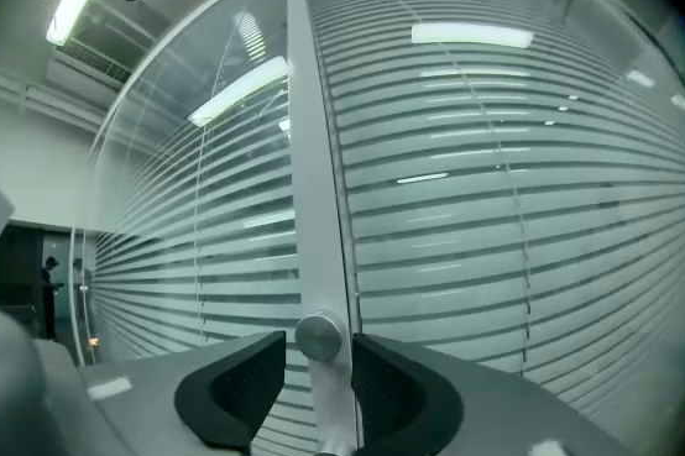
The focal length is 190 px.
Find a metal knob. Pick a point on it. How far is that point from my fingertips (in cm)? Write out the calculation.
Where the fingertips would meet: pixel (311, 336), depth ≈ 10.7 cm
Metal knob: pixel (319, 337), depth ≈ 10.5 cm
Forward = object depth - fingertip depth = 10.5 - 10.7 = -0.2 cm
Right of the fingertips ≈ 0.5 cm
Down from the fingertips ≈ 0.0 cm
Straight-line distance = sqrt(forward^2 + right^2 + down^2) = sqrt((-0.2)^2 + 0.5^2 + 0.0^2) = 0.5 cm
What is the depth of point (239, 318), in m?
0.188
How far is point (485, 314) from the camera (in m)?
0.118
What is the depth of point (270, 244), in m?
0.180
